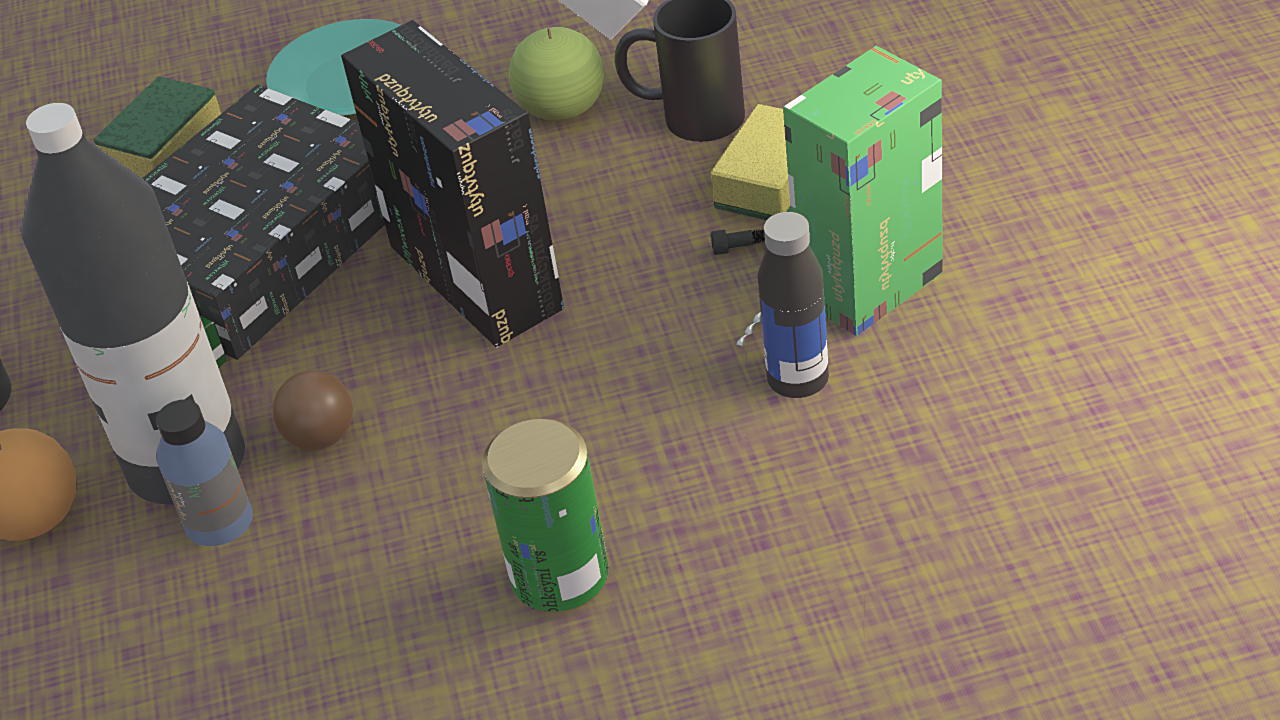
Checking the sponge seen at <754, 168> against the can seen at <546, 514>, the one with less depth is the can.
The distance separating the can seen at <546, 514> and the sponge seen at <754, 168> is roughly 1.4 feet.
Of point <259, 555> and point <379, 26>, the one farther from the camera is point <379, 26>.
